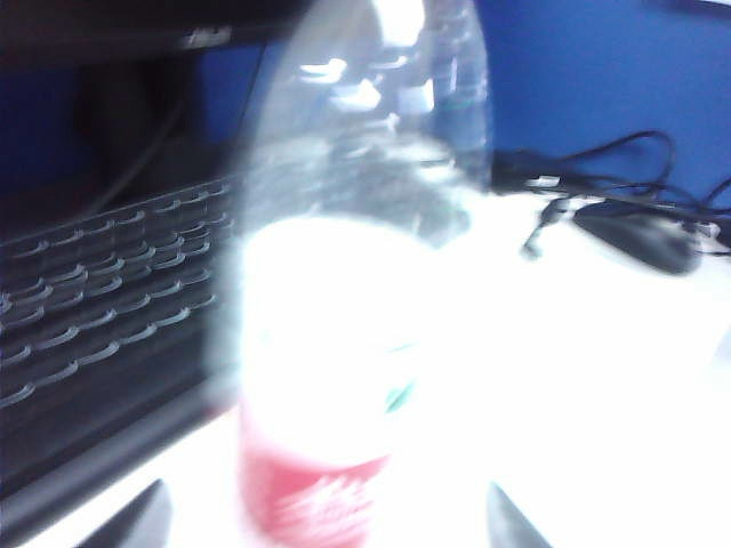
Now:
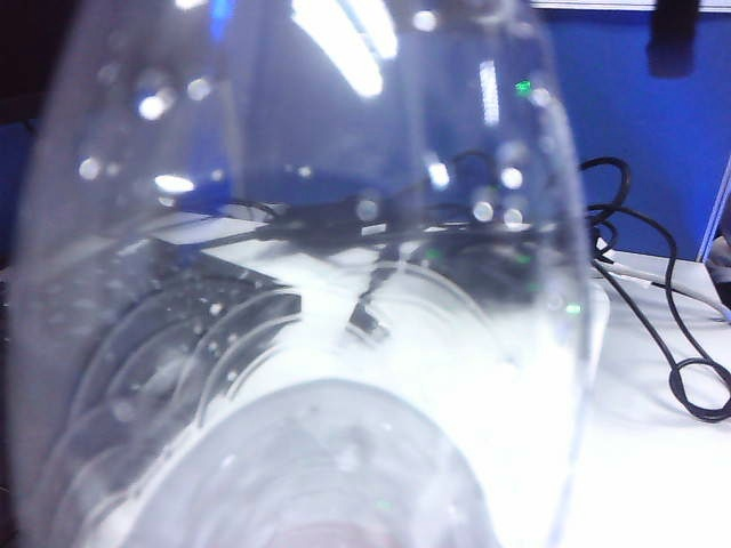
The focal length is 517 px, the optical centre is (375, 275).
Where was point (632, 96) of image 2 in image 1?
out of view
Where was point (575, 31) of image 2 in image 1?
out of view
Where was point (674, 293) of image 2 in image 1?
out of view
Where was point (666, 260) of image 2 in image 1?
out of view
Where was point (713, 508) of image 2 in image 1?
out of view
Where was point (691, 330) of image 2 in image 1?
out of view
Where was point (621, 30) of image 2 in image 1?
out of view
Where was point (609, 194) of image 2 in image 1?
out of view
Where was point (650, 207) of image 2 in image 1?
out of view
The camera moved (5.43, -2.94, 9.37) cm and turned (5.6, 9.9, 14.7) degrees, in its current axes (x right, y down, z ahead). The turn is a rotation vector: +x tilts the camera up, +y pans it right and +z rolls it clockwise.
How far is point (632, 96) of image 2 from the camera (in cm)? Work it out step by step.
In image 1: out of view, so can't triangulate
Estimated depth ≈ 51.1 cm
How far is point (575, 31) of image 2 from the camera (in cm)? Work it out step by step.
In image 1: out of view, so can't triangulate
Estimated depth ≈ 50.0 cm
